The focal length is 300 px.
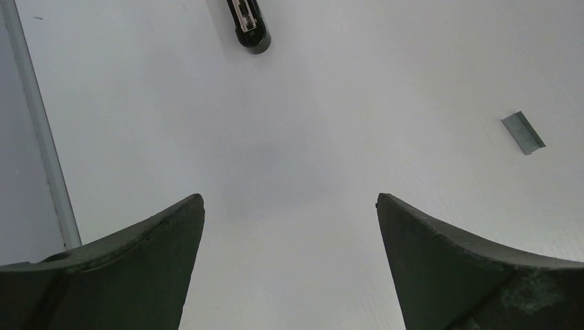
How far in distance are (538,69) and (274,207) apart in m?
0.25

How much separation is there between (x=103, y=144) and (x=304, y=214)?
22.6cm

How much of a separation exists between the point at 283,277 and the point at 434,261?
0.19 m

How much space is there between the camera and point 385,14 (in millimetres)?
273

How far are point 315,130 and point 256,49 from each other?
3.70 inches

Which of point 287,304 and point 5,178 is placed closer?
point 287,304

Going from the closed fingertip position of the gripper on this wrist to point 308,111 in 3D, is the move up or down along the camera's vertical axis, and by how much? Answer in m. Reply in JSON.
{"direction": "up", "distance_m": 0.069}

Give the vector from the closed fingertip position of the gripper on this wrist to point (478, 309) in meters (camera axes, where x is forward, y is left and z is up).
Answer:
(-0.080, -0.046, -0.016)

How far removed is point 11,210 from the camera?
30.9cm

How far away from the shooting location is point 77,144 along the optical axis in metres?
0.32

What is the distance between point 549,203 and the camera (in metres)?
0.23

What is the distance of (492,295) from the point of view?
0.06m

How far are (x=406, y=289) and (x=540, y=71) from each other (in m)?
0.24

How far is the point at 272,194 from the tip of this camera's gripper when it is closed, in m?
0.13

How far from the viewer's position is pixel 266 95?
28.5 cm

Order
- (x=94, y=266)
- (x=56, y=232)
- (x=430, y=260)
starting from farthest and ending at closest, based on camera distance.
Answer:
(x=56, y=232), (x=430, y=260), (x=94, y=266)

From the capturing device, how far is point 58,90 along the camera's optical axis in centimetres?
32.8

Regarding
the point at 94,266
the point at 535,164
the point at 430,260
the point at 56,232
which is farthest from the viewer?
the point at 56,232

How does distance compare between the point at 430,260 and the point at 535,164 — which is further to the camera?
the point at 535,164

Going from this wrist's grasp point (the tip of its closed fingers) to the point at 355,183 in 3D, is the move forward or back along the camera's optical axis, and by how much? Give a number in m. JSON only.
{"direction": "forward", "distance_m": 0.112}

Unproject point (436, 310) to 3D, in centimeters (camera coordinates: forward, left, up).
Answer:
(8.9, -4.3, -4.3)

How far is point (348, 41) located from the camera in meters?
0.28

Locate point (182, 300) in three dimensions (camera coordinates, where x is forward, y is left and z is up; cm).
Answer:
(12.0, 4.5, -5.4)

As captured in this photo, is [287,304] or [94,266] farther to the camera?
[287,304]

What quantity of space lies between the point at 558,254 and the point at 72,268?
11.96 inches

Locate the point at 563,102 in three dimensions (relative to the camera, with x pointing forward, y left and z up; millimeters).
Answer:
(238, -218, 53)

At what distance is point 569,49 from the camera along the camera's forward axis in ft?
0.79
